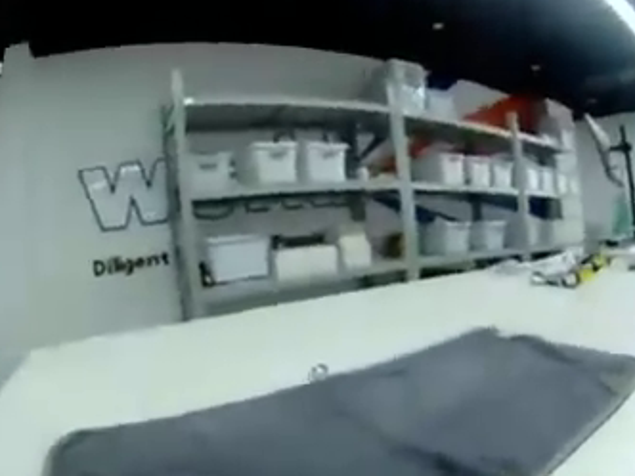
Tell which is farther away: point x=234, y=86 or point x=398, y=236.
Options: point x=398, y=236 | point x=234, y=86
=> point x=398, y=236
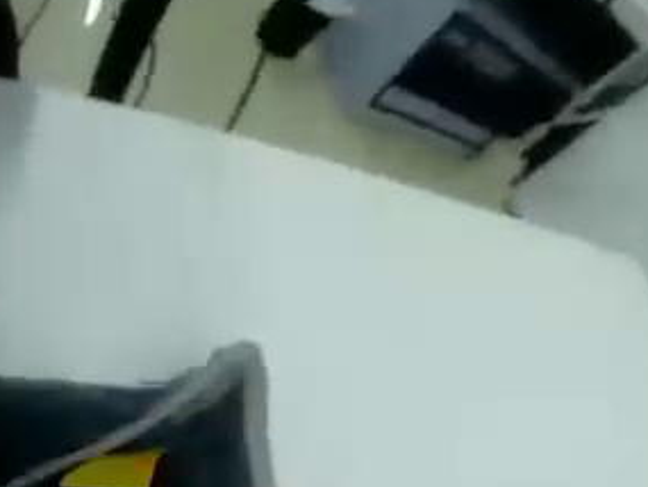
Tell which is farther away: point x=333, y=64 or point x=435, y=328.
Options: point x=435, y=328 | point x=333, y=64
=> point x=333, y=64
